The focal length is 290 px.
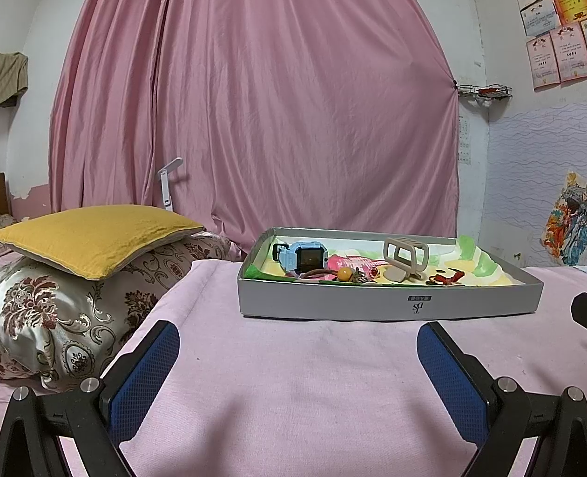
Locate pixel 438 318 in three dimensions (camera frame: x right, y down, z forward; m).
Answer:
(0.142, 0.078, 0.247)

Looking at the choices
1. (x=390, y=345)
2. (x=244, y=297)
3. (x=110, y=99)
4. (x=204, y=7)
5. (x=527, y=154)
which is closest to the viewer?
(x=390, y=345)

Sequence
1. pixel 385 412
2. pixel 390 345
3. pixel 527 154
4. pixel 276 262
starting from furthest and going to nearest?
pixel 527 154 → pixel 276 262 → pixel 390 345 → pixel 385 412

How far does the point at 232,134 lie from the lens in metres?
1.352

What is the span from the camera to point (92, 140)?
133.9 centimetres

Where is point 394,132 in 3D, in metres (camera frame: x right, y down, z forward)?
(0.499, -0.528, 1.301)

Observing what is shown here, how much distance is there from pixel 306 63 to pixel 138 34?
96.6 centimetres

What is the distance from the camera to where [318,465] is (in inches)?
4.27

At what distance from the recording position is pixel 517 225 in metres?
1.102

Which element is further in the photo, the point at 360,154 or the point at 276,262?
the point at 360,154

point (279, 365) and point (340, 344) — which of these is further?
point (340, 344)

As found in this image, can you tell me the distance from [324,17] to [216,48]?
587 millimetres

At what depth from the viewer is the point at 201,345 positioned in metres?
0.206

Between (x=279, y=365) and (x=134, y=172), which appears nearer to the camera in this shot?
(x=279, y=365)

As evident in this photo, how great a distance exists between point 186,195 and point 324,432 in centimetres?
146.8

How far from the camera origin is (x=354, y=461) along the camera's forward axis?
11.0cm

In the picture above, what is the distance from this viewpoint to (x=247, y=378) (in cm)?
17.4

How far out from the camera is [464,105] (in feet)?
4.203

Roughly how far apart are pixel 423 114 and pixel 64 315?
5.247ft

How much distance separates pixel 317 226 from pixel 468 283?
1128 millimetres

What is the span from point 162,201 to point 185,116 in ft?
1.537

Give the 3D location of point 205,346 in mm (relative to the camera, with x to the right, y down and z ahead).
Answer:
(-69, 84, 206)

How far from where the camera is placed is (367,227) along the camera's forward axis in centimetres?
142.9
